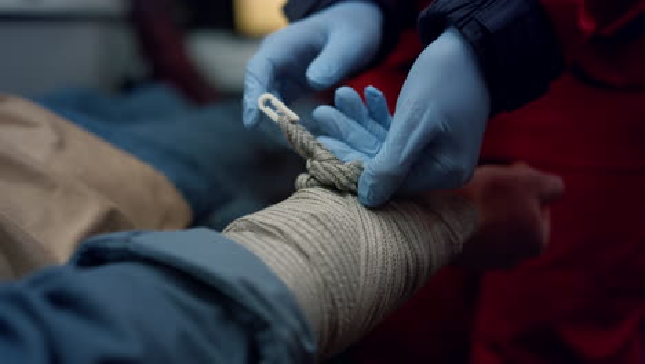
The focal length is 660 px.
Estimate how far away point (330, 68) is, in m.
0.545
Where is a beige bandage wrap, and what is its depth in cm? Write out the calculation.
Location: (352, 247)
Opposite edges: (225, 233), (454, 255)
Size in pixels = √((454 − 225)² + (255 − 233)²) = 230 px
True size ≈ 15.6 cm
Distance = focal length × true size ÷ size in pixels = 660 × 15.6 ÷ 230 = 44.8 cm
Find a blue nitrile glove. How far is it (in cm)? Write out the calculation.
Location: (415, 124)
Opposite edges: (359, 181), (483, 76)
Size in pixels = √((483 − 359)² + (181 − 76)²) = 162 px
True size ≈ 12.0 cm
Distance = focal length × true size ÷ size in pixels = 660 × 12.0 ÷ 162 = 48.9 cm
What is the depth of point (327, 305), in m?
0.422
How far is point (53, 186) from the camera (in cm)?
57.5
